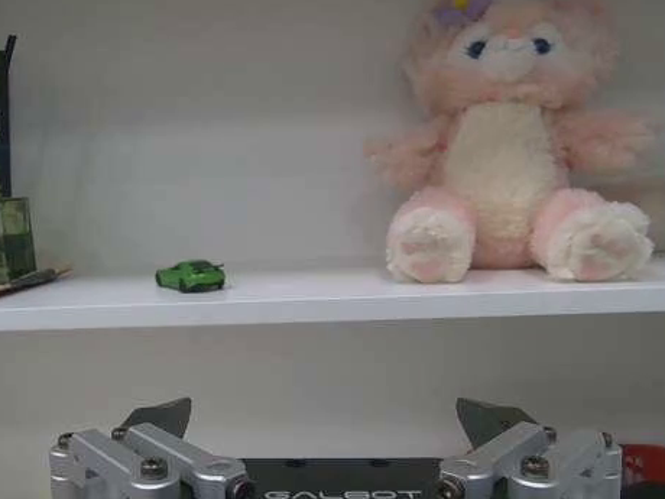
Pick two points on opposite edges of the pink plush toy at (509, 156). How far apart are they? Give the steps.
Real span ≈ 24.1 cm
Edges: (507, 0), (511, 266)
Span in the image = √((511 − 507)² + (266 − 0)²) = 266 px
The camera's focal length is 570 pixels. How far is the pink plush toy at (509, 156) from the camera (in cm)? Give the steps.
Distance = focal length × real span / span in the image = 570 × 24.1 / 266 = 51.6 cm
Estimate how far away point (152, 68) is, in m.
0.64
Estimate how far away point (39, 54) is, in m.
0.65
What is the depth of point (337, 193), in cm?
64.6
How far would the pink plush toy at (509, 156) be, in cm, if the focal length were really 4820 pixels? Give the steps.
Distance = focal length × real span / span in the image = 4820 × 24.1 / 266 = 436.7 cm
